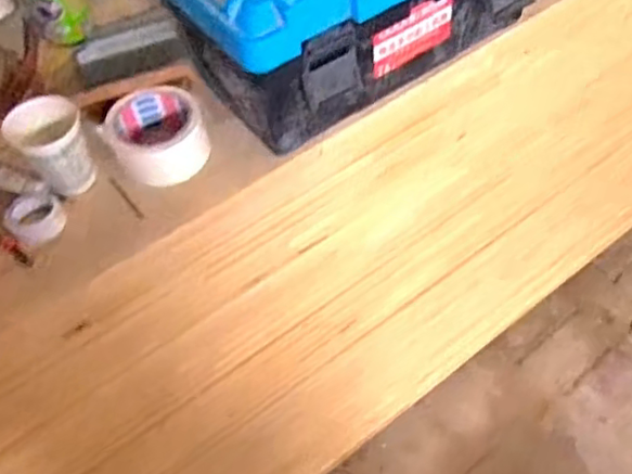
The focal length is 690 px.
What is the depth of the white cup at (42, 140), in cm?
71.2
